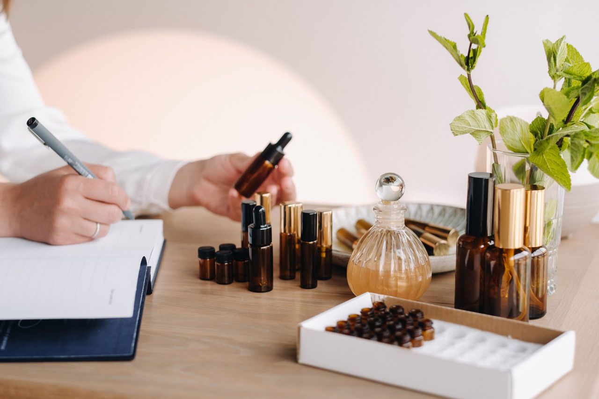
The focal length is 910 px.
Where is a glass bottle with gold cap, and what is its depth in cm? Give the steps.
Position in the image: (507, 257)
Opposite edges: (506, 317), (508, 184)
Span in the image = sqrt((508 - 506)**2 + (317 - 184)**2) = 133 px
Physical span ~ 11.5 cm
Depth = focal length * physical span / span in the image = 910 * 11.5 / 133 = 78.7 cm
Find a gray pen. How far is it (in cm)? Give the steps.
Position in the image: (63, 153)
Opposite edges: (27, 120), (134, 218)
Span in the image = sqrt((134 - 27)**2 + (218 - 120)**2) = 145 px
Physical span ~ 15.2 cm
Depth = focal length * physical span / span in the image = 910 * 15.2 / 145 = 95.4 cm
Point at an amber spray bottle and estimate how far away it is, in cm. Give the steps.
Position in the image: (474, 243)
Opposite edges: (465, 309), (482, 172)
Span in the image = sqrt((482 - 465)**2 + (309 - 172)**2) = 138 px
Physical span ~ 12.3 cm
Depth = focal length * physical span / span in the image = 910 * 12.3 / 138 = 81.1 cm
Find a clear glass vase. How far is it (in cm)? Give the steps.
Position in the image: (552, 198)
Opposite edges: (500, 140), (556, 289)
Span in the image = sqrt((556 - 500)**2 + (289 - 140)**2) = 159 px
Physical span ~ 15.0 cm
Depth = focal length * physical span / span in the image = 910 * 15.0 / 159 = 85.8 cm
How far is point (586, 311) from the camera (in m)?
0.852
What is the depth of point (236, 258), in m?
0.933
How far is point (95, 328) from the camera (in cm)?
78.8
